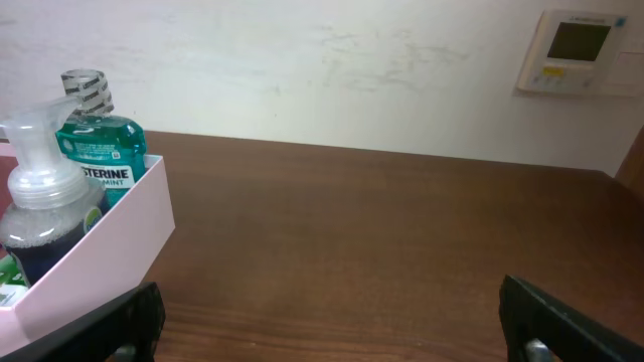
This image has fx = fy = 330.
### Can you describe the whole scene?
A mostly bare dark brown wooden surface sits against a white wall, with a pale pink box of toiletries on the left. A white panel with a dark screen is mounted on the wall at the upper right, and two black gripper fingers show at the bottom corners.

### Tell me the distance between the thermostat panel @ (574, 50) and the mouthwash bottle @ (99, 146).
Approx. 67.5 centimetres

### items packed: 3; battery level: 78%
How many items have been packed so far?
3 items.

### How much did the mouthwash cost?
I can't tell what it cost from the photo.

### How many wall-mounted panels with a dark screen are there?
Just one.

